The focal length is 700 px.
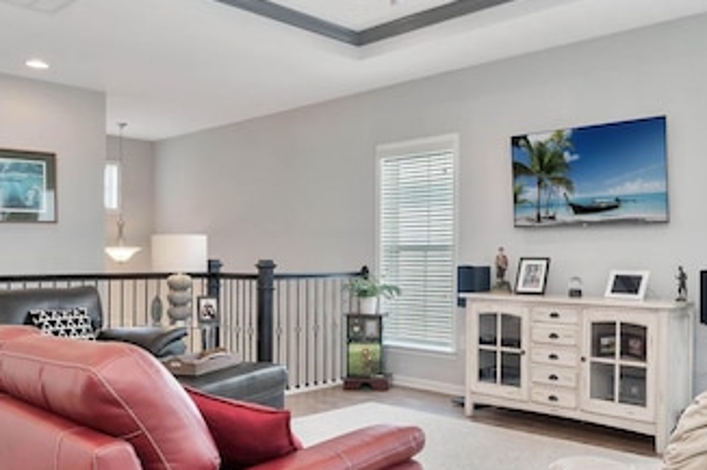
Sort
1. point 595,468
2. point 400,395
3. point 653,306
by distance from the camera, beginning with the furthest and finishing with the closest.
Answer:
point 400,395, point 653,306, point 595,468

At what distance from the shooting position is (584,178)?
486 cm

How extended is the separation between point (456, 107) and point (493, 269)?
1406 millimetres

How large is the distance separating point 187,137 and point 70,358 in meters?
7.77

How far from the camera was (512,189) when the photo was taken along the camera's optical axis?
5375 millimetres

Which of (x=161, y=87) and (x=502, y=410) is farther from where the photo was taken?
(x=161, y=87)

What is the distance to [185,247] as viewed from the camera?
5.98 m

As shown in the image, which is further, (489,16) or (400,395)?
(400,395)

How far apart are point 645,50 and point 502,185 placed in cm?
144

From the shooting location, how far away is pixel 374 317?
6212mm

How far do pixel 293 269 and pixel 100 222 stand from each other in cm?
188

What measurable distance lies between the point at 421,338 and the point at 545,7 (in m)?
2.96

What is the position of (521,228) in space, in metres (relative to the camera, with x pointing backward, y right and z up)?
(-5.31, 1.30, 0.05)

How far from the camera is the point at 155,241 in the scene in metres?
6.16

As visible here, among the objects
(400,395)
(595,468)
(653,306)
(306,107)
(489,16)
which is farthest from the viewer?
(306,107)

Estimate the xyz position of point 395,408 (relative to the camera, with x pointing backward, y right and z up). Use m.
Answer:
(-5.30, 0.33, -1.34)

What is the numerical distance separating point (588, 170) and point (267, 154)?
4000mm

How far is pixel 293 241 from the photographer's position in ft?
24.7

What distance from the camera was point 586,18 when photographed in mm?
4504

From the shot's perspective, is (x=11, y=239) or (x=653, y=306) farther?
(x=11, y=239)

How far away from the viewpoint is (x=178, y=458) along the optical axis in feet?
5.31

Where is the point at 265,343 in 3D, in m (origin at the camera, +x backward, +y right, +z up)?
(-5.71, -0.68, -0.88)

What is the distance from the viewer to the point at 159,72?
6309 millimetres
